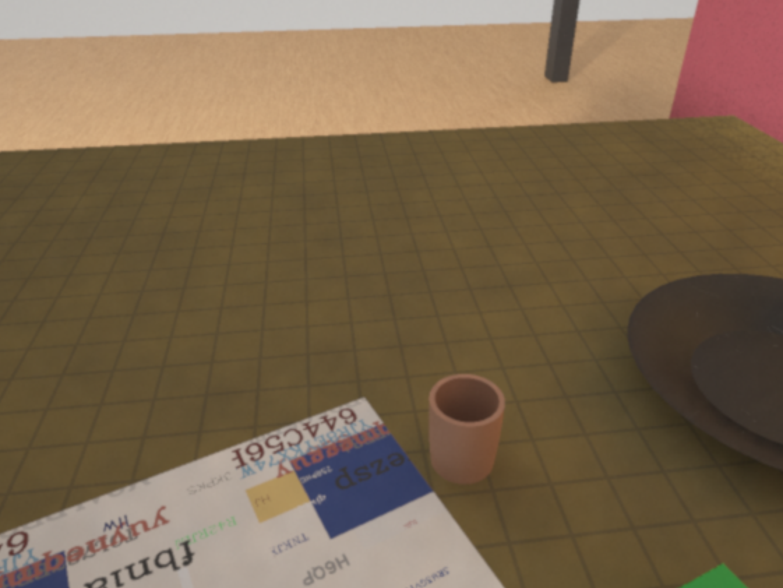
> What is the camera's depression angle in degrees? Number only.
34
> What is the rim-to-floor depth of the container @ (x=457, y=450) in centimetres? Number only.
3.5
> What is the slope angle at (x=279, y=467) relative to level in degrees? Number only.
0
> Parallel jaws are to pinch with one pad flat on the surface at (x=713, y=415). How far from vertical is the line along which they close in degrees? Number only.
26
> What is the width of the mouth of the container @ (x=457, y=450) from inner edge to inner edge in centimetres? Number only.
2.8
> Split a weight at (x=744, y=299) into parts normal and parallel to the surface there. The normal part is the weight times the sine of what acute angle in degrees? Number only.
63
